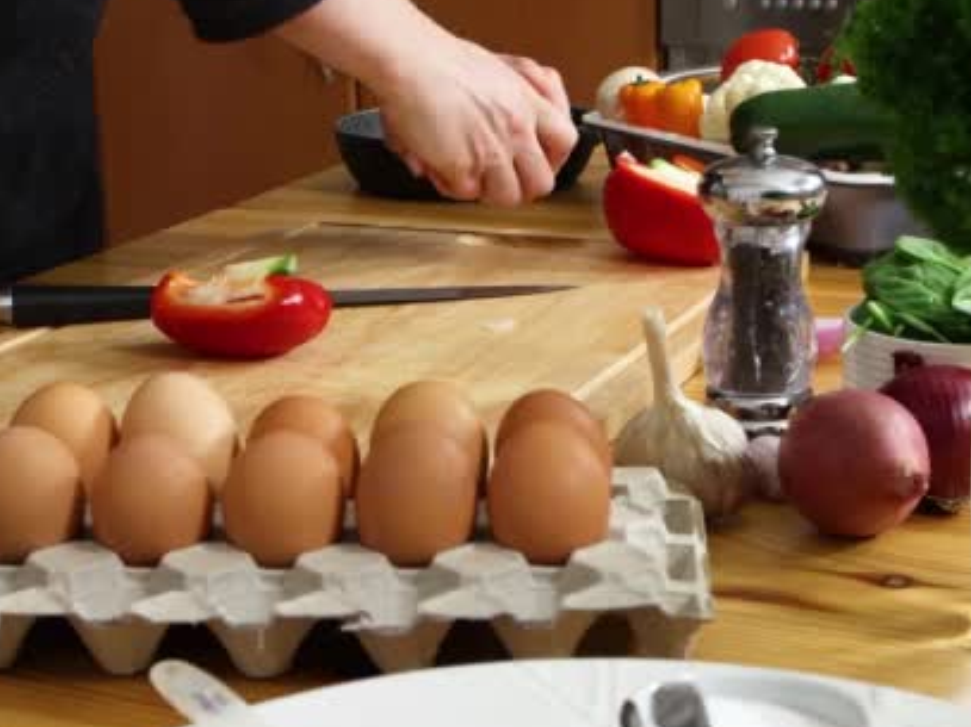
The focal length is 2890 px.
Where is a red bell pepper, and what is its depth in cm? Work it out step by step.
Location: (239, 313)
Opposite edges: (153, 311), (328, 313)
Size in pixels = √((328 − 153)² + (313 − 311)²) = 175 px
Physical size ≈ 9.1 cm
Distance from the camera = focal length × physical size ÷ size in pixels = 2890 × 9.1 ÷ 175 = 150.3 cm
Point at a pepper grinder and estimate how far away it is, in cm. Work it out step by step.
Location: (762, 284)
Opposite edges: (755, 437), (764, 127)
Size in pixels = √((764 − 755)² + (437 − 127)²) = 310 px
Physical size ≈ 14.1 cm
Distance from the camera = focal length × physical size ÷ size in pixels = 2890 × 14.1 ÷ 310 = 131.4 cm
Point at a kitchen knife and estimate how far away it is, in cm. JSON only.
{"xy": [139, 299], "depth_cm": 159.1}
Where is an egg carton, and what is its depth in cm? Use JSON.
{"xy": [351, 589], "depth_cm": 110.8}
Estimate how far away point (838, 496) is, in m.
1.201
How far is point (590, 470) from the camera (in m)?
1.121
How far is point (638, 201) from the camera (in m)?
1.664
